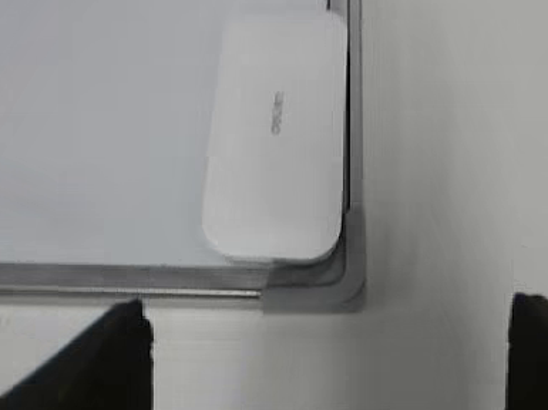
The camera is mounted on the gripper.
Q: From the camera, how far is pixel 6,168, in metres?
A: Approx. 0.352 metres.
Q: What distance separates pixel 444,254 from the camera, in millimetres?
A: Approx. 328 millimetres.
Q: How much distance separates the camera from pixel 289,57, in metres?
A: Approx. 0.336 metres.
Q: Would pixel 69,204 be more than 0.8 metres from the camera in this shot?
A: Nope.
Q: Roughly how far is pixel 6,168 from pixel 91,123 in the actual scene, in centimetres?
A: Approx. 4.5 centimetres.
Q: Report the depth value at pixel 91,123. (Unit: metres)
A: Approx. 0.358 metres.
